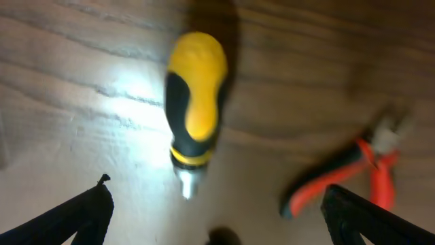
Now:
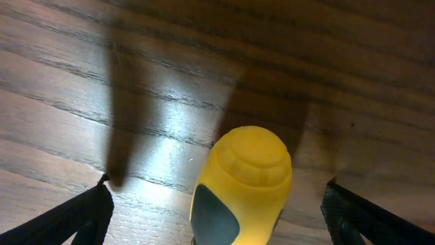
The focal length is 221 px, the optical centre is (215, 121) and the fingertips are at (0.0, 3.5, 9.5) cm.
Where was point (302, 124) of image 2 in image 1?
[237, 42]
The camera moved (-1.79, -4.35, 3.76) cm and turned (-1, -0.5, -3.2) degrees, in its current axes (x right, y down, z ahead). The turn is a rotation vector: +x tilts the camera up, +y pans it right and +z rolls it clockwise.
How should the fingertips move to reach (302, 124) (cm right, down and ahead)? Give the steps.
Match in image 1: (237, 42)
Lens distortion: small
Without the rotation = (237, 42) rotated by (1, 0.5, 3.2) degrees = (244, 39)
Disparity in y = 39 - 124 = -85 px
Pixels from centre = 39 - 121 = -82 px
Depth = (focal length × move down - pixels from centre × move ahead) / disparity = (221 × (-4.35) - (-82) × 3.76) / (-85) = (-961.35 - (-308.32)) / (-85) = -653.03 / (-85) = 7.7 cm
Right of the camera = (x - centre x) × depth / focal length = (302 - 215) × 7.7 / 221 = 3.0 cm
Down from the camera = (y - centre y) × depth / focal length = (124 - 121) × 7.7 / 221 = 0.1 cm
Offset = (right, down, depth) - fingertips = (3.0, 0.1, 7.7) - (0.0, 3.5, 9.5) = (3.0, -3.4, -1.8) cm
Between the fingers? no
